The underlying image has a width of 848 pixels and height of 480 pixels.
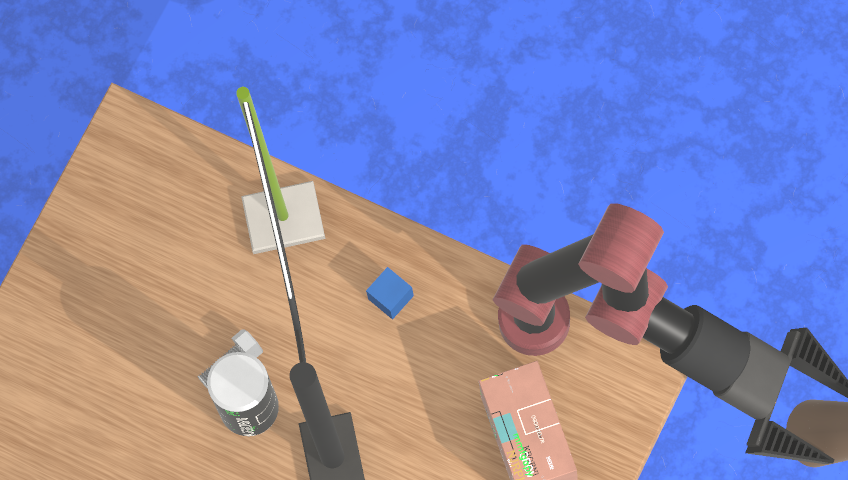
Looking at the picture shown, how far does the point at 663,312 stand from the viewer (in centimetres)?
317.8

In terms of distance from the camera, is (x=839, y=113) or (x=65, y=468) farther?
(x=839, y=113)

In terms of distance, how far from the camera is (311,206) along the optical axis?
3.56m

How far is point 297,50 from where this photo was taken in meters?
4.46

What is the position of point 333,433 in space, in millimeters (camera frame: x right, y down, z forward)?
(-96, 204, 3341)

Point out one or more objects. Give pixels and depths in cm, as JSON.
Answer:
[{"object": "cube", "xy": [390, 293], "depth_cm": 349.8}]

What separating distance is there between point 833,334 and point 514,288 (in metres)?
1.06

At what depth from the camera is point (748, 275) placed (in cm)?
433.2

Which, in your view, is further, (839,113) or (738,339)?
(839,113)

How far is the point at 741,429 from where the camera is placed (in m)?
4.27

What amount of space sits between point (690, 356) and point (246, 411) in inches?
19.88

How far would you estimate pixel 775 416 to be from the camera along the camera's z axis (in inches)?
168.23

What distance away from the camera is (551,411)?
340.6 cm

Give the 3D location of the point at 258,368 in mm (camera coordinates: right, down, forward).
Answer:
(-177, 138, 3392)

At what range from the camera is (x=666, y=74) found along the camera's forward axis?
4423 mm

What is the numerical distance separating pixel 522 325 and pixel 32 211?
3.831 feet

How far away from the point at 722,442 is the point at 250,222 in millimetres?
975

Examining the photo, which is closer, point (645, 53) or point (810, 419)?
point (810, 419)
